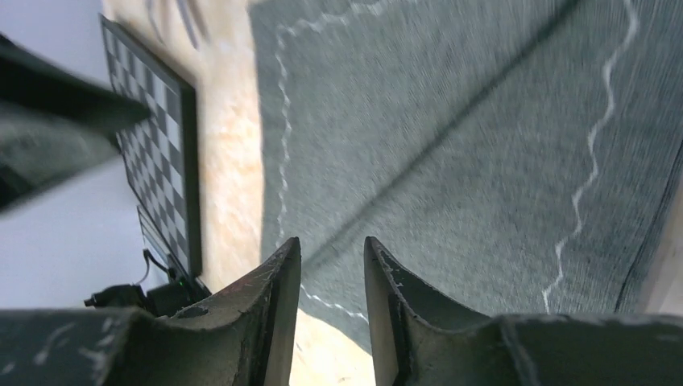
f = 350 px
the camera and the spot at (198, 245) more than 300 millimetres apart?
yes
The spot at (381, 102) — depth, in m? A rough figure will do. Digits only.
0.20
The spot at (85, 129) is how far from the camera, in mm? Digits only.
161
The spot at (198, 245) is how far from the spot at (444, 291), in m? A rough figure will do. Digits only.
0.41
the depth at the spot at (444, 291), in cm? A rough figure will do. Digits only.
20
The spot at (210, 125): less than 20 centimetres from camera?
no
